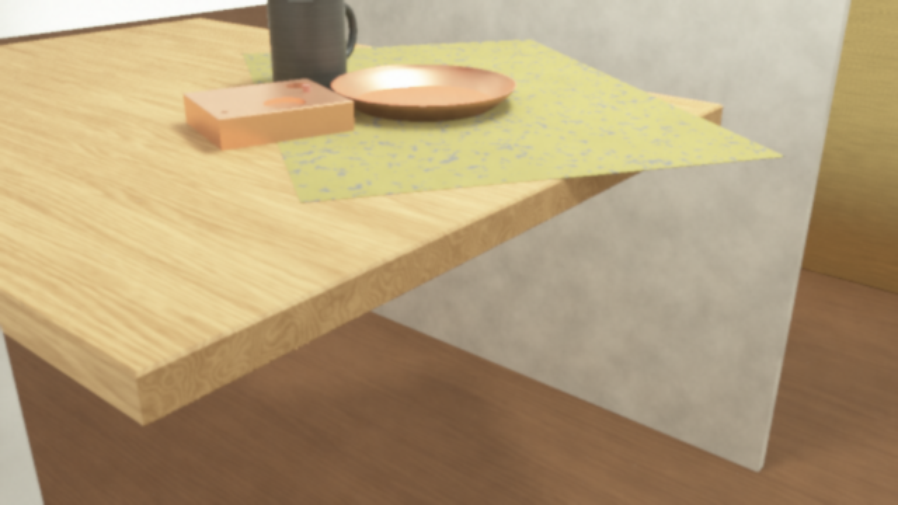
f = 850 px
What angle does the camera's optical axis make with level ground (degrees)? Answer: 24 degrees
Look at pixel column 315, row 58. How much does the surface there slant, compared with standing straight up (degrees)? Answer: 0 degrees
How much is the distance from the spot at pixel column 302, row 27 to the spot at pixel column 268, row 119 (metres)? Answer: 0.178 meters
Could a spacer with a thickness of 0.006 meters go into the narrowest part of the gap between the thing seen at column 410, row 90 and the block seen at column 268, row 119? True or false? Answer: True
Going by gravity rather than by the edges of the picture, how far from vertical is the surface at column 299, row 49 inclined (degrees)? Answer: 0 degrees
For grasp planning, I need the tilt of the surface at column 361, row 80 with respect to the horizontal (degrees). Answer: 44 degrees
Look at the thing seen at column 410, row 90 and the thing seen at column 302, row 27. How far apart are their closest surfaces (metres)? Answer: 0.014 meters
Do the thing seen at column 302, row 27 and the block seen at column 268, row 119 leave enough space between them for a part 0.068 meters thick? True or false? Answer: False
